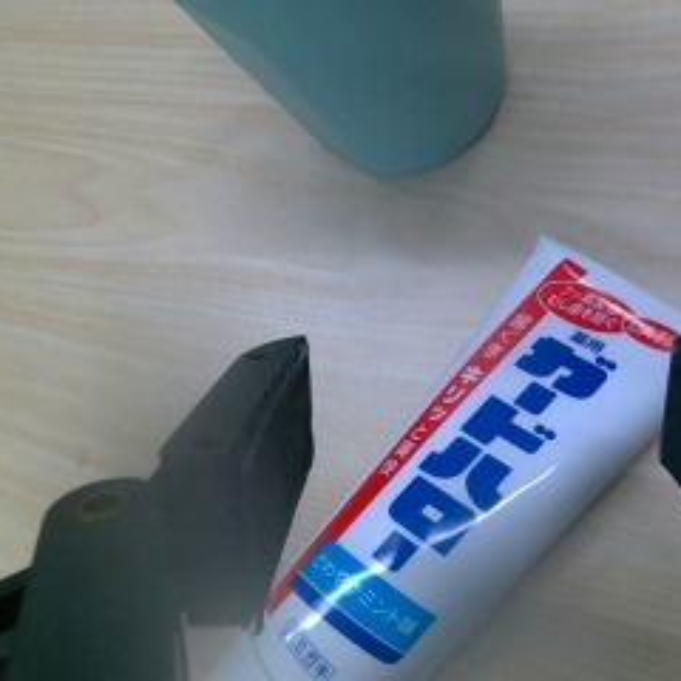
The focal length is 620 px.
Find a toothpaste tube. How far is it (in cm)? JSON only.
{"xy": [537, 421], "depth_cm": 14.9}
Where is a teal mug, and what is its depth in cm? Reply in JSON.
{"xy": [381, 69], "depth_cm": 15.2}
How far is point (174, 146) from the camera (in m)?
0.24
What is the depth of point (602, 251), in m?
0.18
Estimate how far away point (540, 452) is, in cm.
14.6
